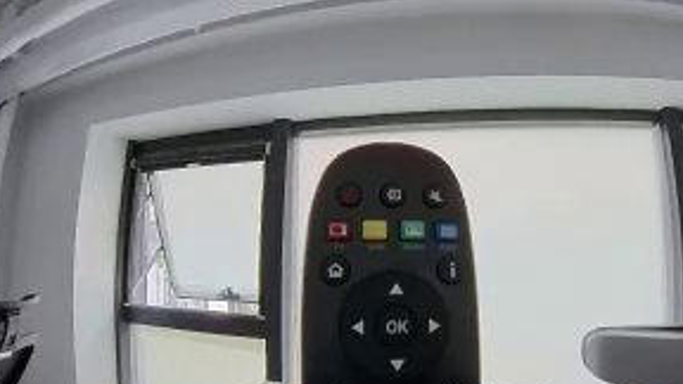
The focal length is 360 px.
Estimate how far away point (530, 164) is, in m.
1.381
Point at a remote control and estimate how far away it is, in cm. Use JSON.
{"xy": [387, 309], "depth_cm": 9.8}
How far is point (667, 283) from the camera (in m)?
1.231
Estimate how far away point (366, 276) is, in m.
0.099
